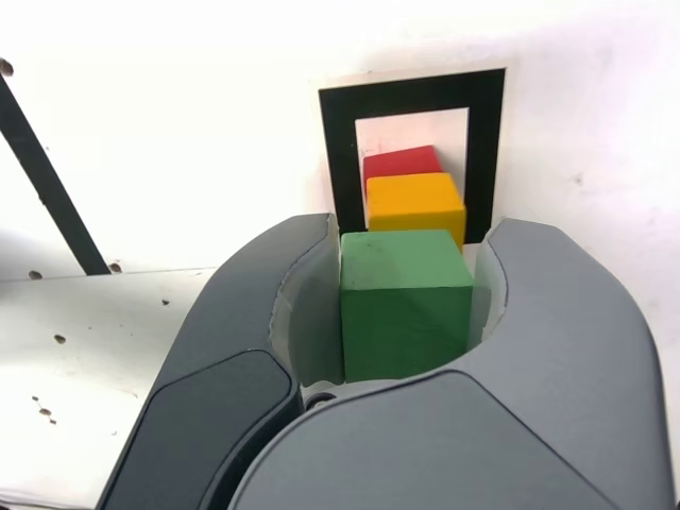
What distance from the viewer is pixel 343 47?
209 mm

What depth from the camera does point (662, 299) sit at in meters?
0.288

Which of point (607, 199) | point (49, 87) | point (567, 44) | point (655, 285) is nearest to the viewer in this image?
point (567, 44)

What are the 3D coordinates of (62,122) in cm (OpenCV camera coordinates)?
(-15.9, -7.7, 23.8)

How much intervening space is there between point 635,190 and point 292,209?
0.207 m

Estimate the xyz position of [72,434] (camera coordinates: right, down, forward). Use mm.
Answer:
(-271, 183, 422)

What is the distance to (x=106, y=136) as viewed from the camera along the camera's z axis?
0.791 feet

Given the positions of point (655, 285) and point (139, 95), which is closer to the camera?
point (139, 95)

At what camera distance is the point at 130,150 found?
0.246 metres

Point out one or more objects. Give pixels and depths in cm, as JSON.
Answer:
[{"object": "red cube", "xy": [401, 163], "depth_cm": 22.9}, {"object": "yellow cube", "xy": [417, 206], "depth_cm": 18.0}, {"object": "straight black strip", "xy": [43, 175], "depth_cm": 25.7}, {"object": "green cube", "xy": [405, 303], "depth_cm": 11.9}]

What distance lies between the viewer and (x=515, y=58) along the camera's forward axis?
0.684 feet

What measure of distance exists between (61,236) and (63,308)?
0.071 metres

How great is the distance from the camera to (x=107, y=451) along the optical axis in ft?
1.437

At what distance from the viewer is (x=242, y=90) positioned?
0.734ft

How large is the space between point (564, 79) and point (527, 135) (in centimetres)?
3.2

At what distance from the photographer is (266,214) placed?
0.872 ft

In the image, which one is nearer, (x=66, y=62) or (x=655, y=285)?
(x=66, y=62)
